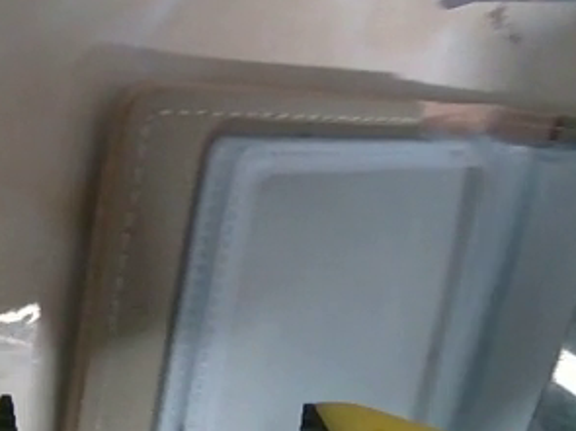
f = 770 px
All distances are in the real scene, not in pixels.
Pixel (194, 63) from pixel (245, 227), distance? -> 2.4 cm.
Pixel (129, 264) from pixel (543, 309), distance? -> 9.3 cm.
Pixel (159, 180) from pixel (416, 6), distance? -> 5.5 cm.
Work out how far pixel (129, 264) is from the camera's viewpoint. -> 10.2 cm.
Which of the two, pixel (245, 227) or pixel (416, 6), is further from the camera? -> Pixel (416, 6).
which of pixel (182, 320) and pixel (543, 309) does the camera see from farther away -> Pixel (543, 309).
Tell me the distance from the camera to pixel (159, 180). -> 10.2 cm.
